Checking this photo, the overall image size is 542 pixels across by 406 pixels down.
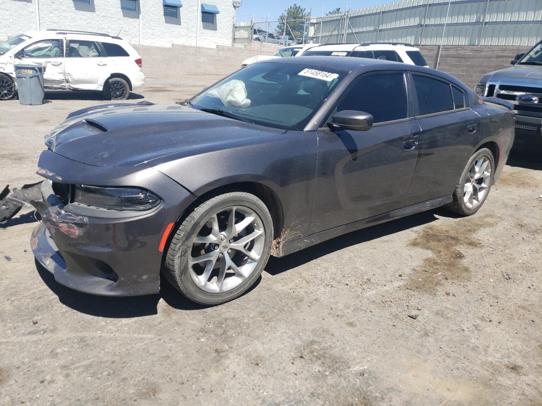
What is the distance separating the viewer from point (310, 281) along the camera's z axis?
374cm

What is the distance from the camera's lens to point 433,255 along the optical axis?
4.44m

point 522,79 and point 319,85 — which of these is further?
point 522,79

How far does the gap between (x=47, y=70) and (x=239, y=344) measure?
12.5 meters

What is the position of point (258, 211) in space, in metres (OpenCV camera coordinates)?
(-0.08, 0.06, 3.26)

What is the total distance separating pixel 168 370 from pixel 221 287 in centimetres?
75

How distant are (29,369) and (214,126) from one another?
1.95 meters

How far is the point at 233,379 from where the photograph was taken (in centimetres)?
261

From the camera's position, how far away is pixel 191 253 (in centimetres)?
314

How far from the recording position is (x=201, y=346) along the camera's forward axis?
2854 mm

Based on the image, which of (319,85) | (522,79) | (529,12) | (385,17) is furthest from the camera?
(385,17)

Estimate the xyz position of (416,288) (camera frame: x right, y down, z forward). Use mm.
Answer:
(1184, 693, 3805)

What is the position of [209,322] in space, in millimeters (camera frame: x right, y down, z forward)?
(-409, 792, 3113)

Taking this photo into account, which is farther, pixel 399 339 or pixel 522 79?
pixel 522 79

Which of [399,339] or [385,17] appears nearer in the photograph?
[399,339]

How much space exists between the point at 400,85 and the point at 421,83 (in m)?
0.34

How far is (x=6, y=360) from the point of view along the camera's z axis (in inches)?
103

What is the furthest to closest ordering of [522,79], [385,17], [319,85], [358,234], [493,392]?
[385,17], [522,79], [358,234], [319,85], [493,392]

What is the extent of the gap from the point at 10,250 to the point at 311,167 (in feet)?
8.44

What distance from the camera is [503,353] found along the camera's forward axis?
3021 millimetres

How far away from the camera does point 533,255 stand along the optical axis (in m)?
4.57

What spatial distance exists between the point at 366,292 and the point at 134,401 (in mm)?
1946

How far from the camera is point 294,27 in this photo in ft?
109
